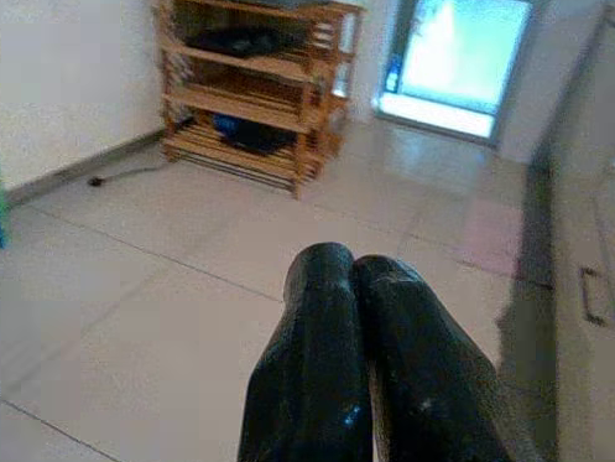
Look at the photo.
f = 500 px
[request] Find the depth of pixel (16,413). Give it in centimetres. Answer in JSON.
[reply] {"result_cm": 91.4}
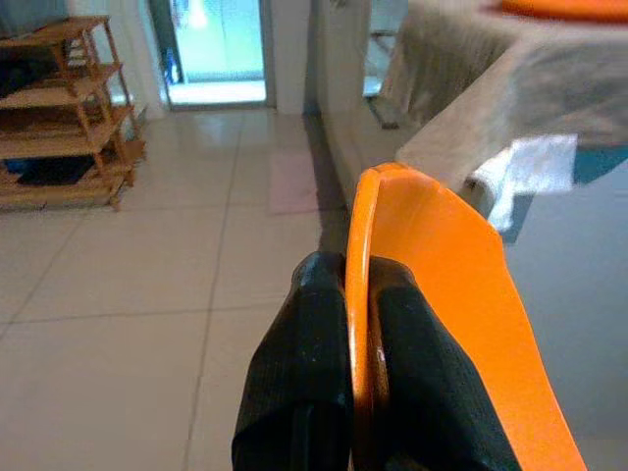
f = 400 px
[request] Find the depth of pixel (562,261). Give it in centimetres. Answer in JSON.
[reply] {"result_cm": 53.3}
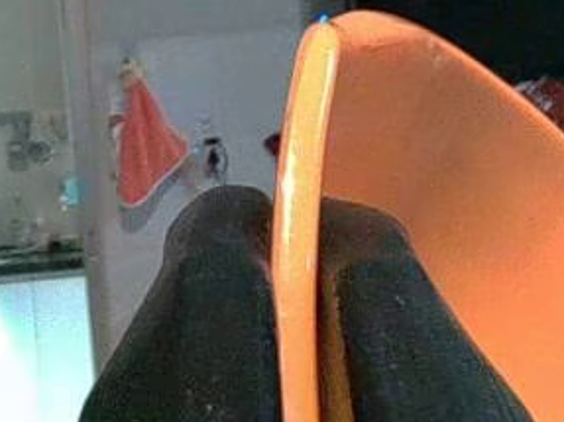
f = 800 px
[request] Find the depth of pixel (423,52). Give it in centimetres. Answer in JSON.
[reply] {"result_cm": 12.0}
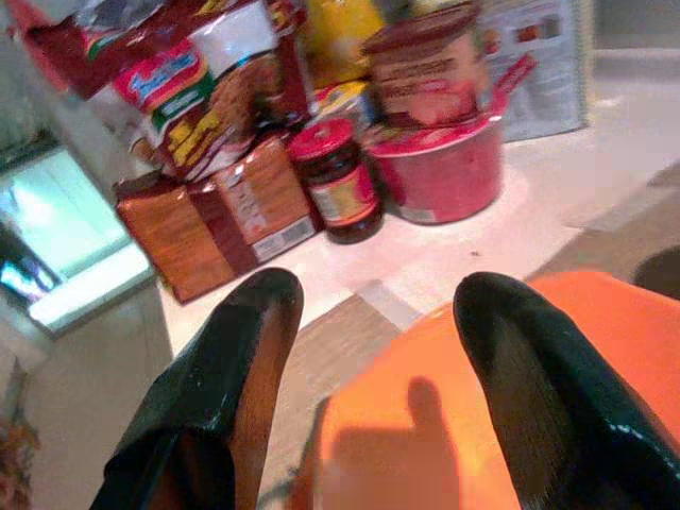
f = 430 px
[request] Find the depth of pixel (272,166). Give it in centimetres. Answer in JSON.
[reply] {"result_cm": 39.4}
